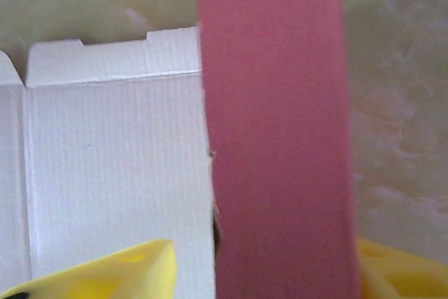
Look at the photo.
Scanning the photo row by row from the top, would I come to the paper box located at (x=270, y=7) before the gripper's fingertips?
Yes.
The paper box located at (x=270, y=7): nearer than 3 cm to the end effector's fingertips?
No.
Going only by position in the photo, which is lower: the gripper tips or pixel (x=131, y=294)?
Pixel (x=131, y=294).
